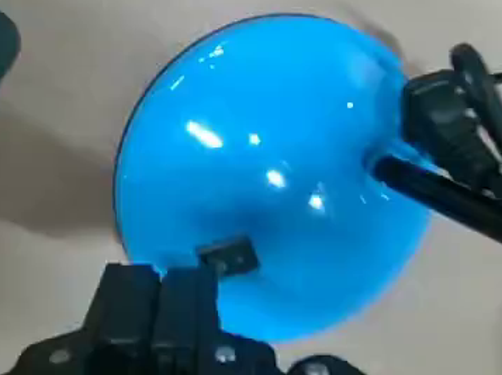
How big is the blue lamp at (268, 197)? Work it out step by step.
Real size ≈ 13.4 cm
Opposite edges: (238, 23), (293, 337)
Size in pixels = √((293 − 238)² + (337 − 23)²) = 319 px
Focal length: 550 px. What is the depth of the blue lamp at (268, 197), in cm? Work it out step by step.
Distance = focal length × real size / size in pixels = 550 × 13.4 / 319 = 23.1 cm
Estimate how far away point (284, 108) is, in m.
0.21
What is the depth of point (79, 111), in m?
0.20
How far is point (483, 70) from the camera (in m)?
0.16
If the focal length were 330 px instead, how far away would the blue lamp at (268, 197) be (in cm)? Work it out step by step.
Distance = focal length × real size / size in pixels = 330 × 13.4 / 319 = 13.9 cm
